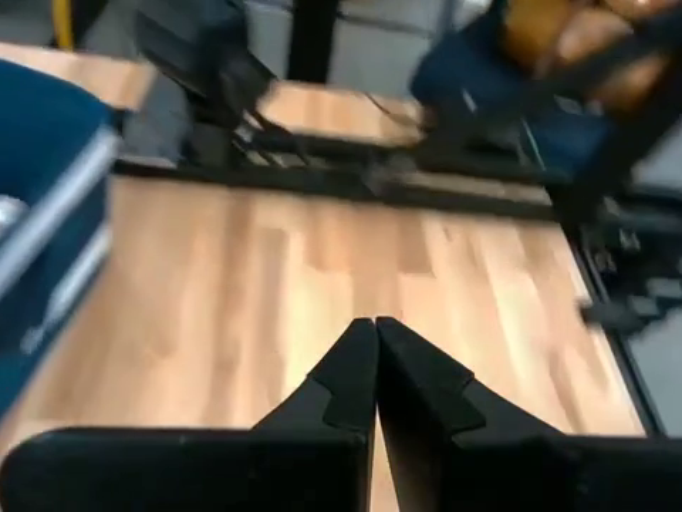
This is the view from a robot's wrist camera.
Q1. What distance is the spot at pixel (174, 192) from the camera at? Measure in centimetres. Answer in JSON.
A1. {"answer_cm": 42.6}

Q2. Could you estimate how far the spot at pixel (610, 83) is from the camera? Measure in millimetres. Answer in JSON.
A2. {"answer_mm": 399}

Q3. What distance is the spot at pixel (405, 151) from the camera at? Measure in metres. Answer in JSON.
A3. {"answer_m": 0.423}

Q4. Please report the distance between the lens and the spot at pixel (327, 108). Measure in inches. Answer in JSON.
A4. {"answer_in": 20.9}

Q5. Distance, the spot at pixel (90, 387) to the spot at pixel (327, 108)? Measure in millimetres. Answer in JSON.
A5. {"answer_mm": 377}

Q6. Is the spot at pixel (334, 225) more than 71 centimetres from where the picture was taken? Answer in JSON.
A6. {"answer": false}

